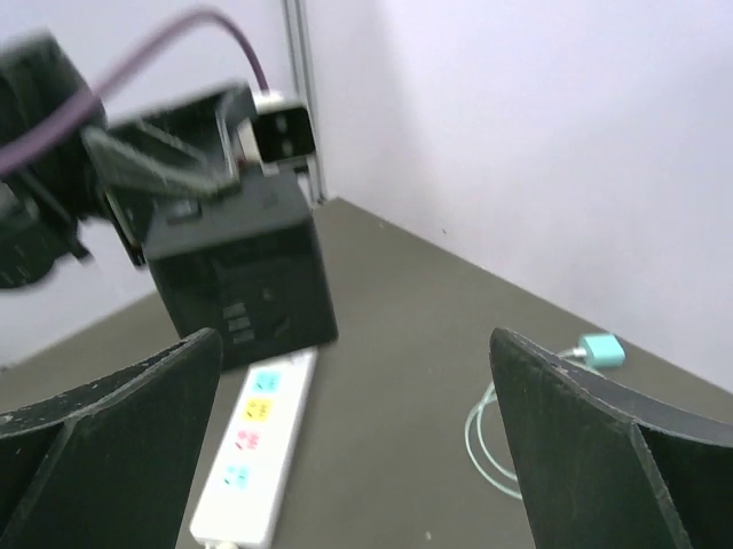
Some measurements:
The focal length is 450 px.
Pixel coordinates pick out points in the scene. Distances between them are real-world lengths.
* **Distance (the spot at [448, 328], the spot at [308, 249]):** 54.1 cm
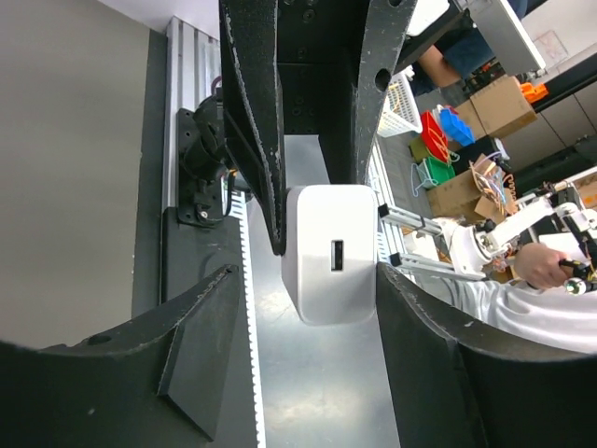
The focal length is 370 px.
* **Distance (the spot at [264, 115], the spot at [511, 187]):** 407.5 cm
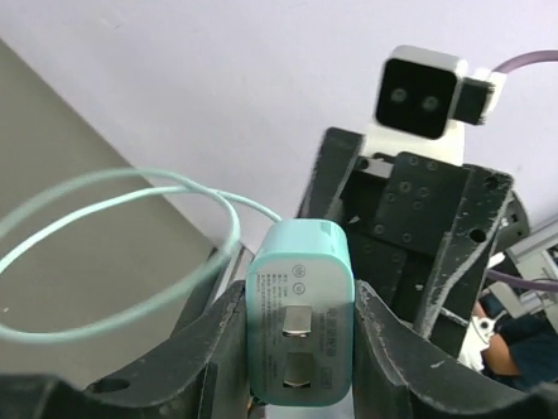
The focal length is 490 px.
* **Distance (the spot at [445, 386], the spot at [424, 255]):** 18.9 cm
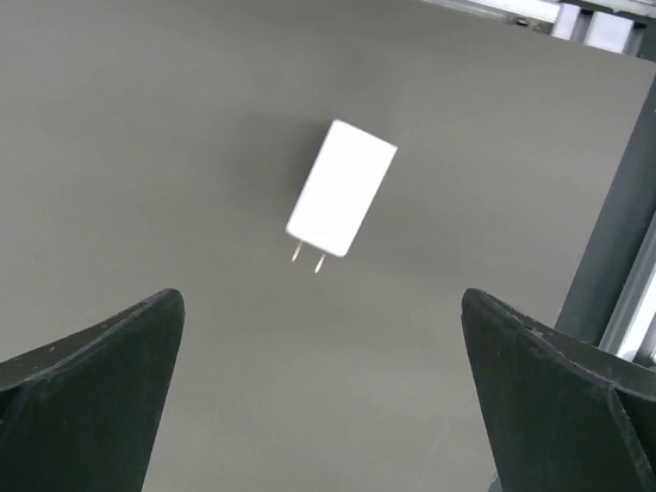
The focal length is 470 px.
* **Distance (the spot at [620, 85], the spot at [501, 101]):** 6.2 cm
